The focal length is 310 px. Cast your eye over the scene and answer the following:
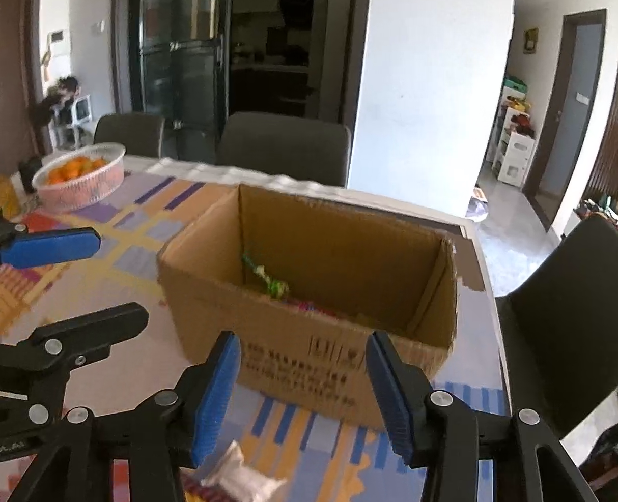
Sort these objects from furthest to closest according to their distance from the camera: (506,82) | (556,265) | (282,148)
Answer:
(506,82)
(282,148)
(556,265)

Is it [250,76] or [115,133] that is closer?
[115,133]

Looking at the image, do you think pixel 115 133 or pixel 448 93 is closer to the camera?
pixel 115 133

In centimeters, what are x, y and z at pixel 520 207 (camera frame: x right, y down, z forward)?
(211.5, -44.1, 261.2)

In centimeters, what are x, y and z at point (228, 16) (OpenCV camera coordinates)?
(-41.3, -123.3, 126.9)

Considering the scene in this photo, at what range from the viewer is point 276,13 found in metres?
2.844

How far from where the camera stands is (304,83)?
3.047 m

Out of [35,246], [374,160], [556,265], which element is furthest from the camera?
[374,160]

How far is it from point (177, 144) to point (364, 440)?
2.026 meters

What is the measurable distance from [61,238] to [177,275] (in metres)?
0.110

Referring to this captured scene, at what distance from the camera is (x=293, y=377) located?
254 mm

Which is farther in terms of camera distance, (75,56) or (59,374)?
(75,56)

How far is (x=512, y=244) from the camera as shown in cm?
204.0

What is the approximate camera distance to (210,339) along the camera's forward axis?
0.266 m

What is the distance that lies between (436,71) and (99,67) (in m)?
2.030

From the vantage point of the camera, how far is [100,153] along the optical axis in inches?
27.32

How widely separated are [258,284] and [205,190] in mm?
338

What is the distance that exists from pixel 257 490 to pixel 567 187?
9.528 feet

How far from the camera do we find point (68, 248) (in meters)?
0.131

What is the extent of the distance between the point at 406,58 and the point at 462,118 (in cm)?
35.2

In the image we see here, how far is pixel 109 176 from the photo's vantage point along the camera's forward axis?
0.603 m

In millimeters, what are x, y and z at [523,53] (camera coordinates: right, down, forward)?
(2848, -2615, 2805)

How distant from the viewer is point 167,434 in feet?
0.208
